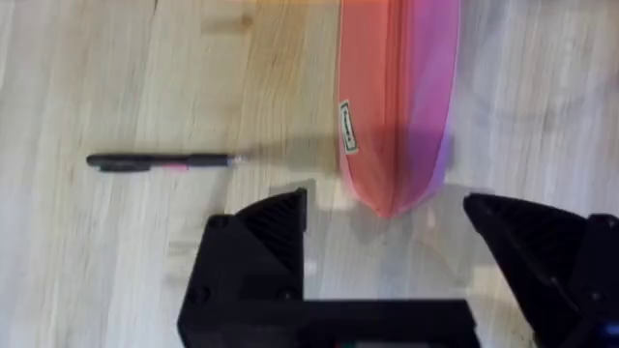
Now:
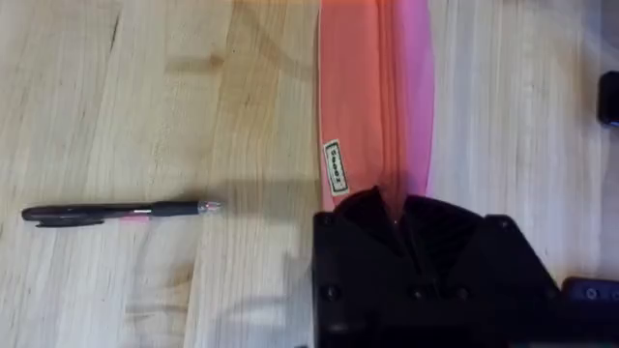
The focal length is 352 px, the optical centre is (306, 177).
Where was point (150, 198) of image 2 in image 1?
[188, 150]
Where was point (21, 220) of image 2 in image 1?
[86, 166]
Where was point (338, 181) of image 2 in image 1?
[349, 140]
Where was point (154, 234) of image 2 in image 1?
[192, 181]
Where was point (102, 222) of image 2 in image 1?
[149, 170]
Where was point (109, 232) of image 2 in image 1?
[156, 178]
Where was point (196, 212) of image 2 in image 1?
[226, 164]
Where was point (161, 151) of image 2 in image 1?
[197, 107]
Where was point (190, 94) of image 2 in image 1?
[222, 54]
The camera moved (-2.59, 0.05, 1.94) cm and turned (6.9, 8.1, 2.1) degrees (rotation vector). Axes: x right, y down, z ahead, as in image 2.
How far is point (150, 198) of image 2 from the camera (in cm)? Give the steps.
Match in image 1: (188, 150)
Lens distortion: small
With the camera's turn undone = (188, 150) rotated by (-6.9, -8.1, -2.1) degrees = (129, 198)
Shift in x = 129 - 150 = -21 px
Pixels from centre = 129 - 306 = -177 px
Depth = (focal length * move right - pixels from centre * move ahead) / shift = (352 * (-2.59) - (-177) * 1.94) / (-21) = (-911.68 - (-343.38)) / (-21) = -568.3 / (-21) = 27.1 cm
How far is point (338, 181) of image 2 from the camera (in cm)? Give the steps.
Match in image 1: (349, 140)
Lens distortion: small
With the camera's turn undone = (349, 140) rotated by (-6.9, -8.1, -2.1) degrees = (298, 182)
Shift in x = 298 - 338 = -40 px
Pixels from centre = 298 - 306 = -8 px
Depth = (focal length * move right - pixels from centre * move ahead) / shift = (352 * (-2.59) - (-8) * 1.94) / (-40) = (-911.68 - (-15.52)) / (-40) = -896.16 / (-40) = 22.4 cm
